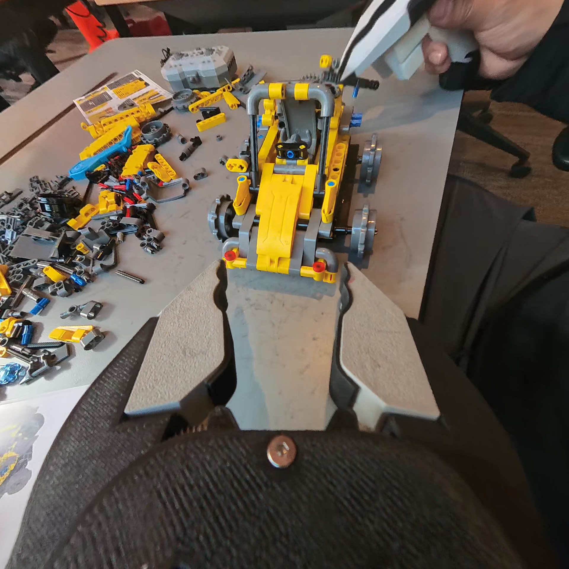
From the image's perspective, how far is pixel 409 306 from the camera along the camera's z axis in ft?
0.545

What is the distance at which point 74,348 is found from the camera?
0.624 feet

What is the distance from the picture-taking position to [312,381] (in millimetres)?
154

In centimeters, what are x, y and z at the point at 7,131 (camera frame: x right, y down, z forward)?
(-47.0, -26.0, 40.6)

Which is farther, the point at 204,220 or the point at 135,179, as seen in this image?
the point at 135,179

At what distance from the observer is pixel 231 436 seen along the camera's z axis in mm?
52

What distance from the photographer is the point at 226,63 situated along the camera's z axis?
1.088ft

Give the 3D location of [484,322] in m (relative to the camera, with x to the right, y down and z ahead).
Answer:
(0.190, 0.036, 0.226)

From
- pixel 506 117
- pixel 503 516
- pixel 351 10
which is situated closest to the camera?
pixel 503 516

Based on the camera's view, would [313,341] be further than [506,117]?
No

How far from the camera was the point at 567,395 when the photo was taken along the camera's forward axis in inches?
5.46

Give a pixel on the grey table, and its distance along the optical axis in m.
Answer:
(400,277), 0.178 m

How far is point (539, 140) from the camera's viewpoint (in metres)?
1.089

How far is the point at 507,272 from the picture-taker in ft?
0.810

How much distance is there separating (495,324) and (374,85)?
0.824 feet

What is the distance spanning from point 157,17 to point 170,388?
2.974 m

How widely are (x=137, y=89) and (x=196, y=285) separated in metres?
0.495

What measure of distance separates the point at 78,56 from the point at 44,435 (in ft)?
13.370

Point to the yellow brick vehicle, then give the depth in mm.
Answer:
[289, 197], 162 mm
